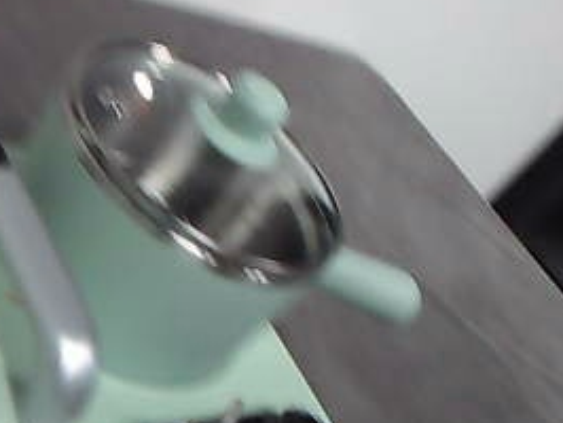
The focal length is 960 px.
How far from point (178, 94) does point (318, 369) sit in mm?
248

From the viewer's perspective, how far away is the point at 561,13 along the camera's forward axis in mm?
1320

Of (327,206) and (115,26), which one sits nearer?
(327,206)

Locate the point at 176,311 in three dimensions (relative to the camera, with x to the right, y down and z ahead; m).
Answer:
(-0.047, 0.045, 0.427)

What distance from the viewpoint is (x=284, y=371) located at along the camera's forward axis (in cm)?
53.0

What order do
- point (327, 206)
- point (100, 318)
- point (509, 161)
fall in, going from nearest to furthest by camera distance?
point (100, 318) < point (327, 206) < point (509, 161)

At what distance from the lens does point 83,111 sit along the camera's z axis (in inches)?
16.78

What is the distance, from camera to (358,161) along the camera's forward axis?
3.157ft

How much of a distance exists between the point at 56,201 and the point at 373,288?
0.658 ft

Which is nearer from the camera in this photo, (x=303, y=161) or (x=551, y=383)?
(x=303, y=161)

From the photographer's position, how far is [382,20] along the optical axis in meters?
1.15

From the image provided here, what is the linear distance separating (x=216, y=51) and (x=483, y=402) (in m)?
0.42

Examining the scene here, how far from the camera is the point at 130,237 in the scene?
1.332 feet

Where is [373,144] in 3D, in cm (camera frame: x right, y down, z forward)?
(9.8, -7.1, 102.2)

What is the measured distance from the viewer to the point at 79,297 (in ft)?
1.20

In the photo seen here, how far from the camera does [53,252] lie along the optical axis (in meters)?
0.37

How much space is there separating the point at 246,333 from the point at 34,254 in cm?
12.9

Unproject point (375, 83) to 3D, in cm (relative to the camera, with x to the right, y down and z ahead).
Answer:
(11.5, -15.7, 118.2)

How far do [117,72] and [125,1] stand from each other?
0.45 m

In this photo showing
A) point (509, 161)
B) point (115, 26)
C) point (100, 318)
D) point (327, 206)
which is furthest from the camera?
point (509, 161)

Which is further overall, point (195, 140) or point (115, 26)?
point (115, 26)

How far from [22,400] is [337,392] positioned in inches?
13.00

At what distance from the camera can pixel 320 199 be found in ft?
1.65
